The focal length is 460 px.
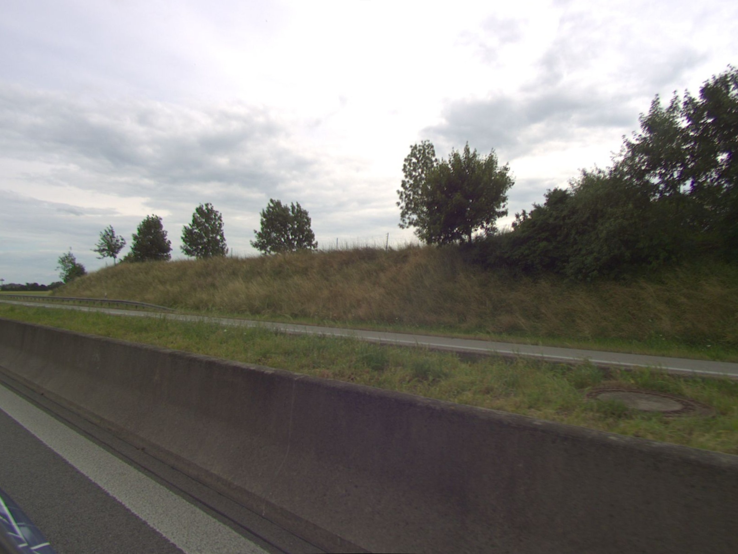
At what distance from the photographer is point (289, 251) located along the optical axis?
155ft

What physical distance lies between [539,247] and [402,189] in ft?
48.4

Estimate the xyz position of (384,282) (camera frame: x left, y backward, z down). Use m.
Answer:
(-0.93, -27.33, 0.32)

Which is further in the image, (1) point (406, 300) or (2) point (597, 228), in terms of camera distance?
(1) point (406, 300)

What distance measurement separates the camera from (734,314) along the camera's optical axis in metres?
15.7

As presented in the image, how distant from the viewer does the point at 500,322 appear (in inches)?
798

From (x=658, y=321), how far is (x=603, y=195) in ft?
17.7

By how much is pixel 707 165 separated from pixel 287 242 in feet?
111

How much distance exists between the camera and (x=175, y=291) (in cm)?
4224

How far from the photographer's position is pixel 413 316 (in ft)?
75.8

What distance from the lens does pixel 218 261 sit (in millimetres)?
45886

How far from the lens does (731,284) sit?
1682 centimetres

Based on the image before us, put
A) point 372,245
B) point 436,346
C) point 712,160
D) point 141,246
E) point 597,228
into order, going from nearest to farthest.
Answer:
point 436,346
point 712,160
point 597,228
point 372,245
point 141,246

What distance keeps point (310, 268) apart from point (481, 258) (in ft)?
49.2

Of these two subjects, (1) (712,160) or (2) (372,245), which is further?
(2) (372,245)

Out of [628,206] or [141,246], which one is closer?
[628,206]

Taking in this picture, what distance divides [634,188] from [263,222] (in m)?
34.1

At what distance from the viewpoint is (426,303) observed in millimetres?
24027

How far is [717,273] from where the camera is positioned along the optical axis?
1767 centimetres

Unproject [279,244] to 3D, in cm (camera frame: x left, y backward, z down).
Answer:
(856, -4377, -299)

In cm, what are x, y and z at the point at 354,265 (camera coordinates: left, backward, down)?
(104, -3171, -75)

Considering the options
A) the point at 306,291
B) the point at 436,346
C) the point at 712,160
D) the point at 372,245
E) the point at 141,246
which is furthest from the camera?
the point at 141,246

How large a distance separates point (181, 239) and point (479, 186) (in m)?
43.2
